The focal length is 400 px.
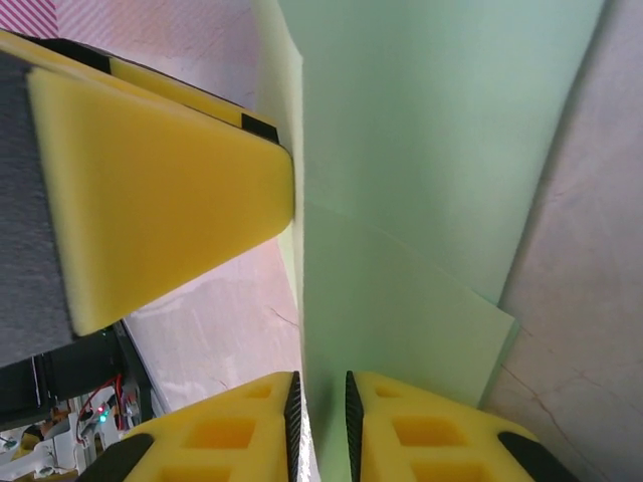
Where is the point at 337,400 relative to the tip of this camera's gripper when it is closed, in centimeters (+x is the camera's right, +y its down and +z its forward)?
(0.4, 0.5, 0.7)

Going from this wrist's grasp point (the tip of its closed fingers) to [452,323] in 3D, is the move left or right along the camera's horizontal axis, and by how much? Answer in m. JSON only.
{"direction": "right", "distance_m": 0.025}

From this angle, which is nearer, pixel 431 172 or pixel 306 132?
pixel 431 172

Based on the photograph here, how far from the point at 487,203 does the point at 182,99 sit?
8.1cm

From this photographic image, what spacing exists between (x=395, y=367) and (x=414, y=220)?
0.108 ft

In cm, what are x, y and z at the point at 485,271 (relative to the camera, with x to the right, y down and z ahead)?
(3.0, 0.5, 7.0)

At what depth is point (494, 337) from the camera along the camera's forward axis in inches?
2.78

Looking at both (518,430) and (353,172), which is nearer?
(518,430)

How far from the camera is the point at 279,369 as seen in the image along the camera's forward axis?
0.142m

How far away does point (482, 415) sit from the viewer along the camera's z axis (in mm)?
68

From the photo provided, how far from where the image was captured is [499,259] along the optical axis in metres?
0.068

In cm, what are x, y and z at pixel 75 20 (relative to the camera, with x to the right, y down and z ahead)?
(-23.7, -21.8, 38.5)

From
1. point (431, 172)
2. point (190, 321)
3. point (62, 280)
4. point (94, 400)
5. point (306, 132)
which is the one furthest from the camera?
point (94, 400)

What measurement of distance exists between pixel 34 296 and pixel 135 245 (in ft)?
0.048

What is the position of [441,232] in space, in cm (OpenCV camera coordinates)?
(2.4, -0.2, 7.5)

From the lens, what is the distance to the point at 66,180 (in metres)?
0.049

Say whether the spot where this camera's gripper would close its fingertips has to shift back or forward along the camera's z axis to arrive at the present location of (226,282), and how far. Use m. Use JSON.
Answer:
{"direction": "forward", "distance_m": 0.077}

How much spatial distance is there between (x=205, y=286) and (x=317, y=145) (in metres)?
0.119

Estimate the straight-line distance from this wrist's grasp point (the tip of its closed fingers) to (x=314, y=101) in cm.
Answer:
7.0

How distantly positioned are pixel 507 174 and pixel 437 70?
23 mm

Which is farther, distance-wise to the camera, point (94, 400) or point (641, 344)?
point (94, 400)

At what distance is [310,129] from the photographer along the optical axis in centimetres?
9.8

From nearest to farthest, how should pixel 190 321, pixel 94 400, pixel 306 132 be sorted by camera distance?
pixel 306 132 < pixel 190 321 < pixel 94 400

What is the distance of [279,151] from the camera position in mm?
70

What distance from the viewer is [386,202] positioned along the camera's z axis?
8.4 centimetres

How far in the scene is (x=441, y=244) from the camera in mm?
75

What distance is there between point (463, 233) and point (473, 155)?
0.014m
